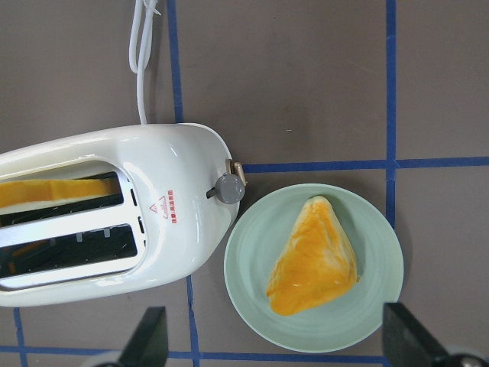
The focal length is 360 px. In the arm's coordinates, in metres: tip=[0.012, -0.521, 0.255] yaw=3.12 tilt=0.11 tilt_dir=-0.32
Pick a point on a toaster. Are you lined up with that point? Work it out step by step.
Toaster: at (143, 236)
Where the gripper would land: (280, 216)
Gap right in the image: about -0.102 m
Gap up in the image: about 0.011 m (measured in the arm's xy plane; from this camera angle, the point appears below the landing spot)
Image right, in the arm's axes = (cos(yaw), sin(yaw)) = (cos(3.12), sin(3.12)) = (-1.000, 0.022)
Image up, in the arm's axes = (-sin(yaw), cos(yaw)) = (-0.022, -1.000)
Move = gap right * image right + gap up * image up = -0.102 * (-1.000, 0.022) + 0.011 * (-0.022, -1.000) = (0.102, -0.013) m
Goal = tip + move = (0.012, -0.521) + (0.102, -0.013) = (0.114, -0.534) m
Length of the move = sqrt(0.102^2 + (-0.013)^2) = 0.103 m
Lined up (within 0.02 m)? 0.103 >= 0.02, so no
